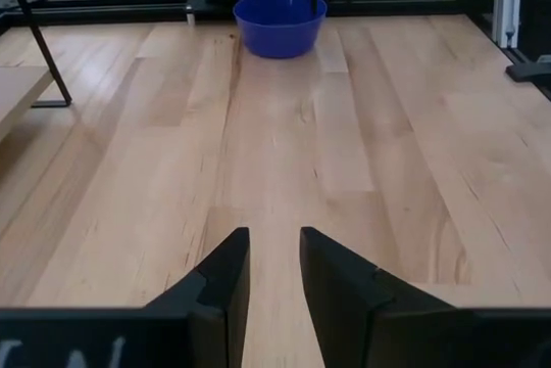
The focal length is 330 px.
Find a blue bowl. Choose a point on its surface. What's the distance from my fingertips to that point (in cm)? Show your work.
Where the fingertips would meet: pixel (277, 245), depth ≈ 11.0 cm
Blue bowl: pixel (274, 41), depth ≈ 41.2 cm
Forward = object depth - fingertip depth = 41.2 - 11.0 = 30.2 cm
Right of the fingertips ≈ 2.5 cm
Down from the fingertips ≈ -20.1 cm
Distance = √(forward² + right² + down²) = √(30.2² + 2.5² + (-20.1)²) = 36.4 cm
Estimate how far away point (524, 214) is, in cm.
25.4
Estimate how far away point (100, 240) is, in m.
0.255
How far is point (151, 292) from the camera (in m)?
0.225
